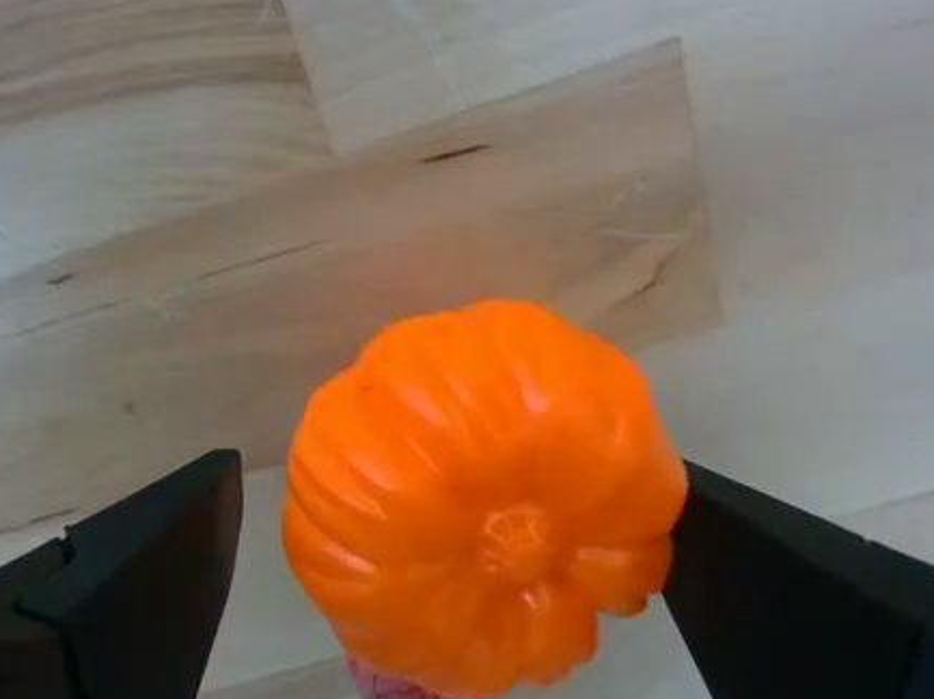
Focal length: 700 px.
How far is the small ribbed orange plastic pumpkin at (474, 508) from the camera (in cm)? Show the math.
Real size ≈ 4.9 cm
Opposite edges: (308, 597), (657, 411)
Size in the image = √((657 - 308)² + (597 - 411)²) = 395 px
Depth = focal length × real size / size in the image = 700 × 4.9 / 395 = 8.7 cm
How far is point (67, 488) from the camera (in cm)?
11.8
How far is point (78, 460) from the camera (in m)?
0.116
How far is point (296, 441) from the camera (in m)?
0.087
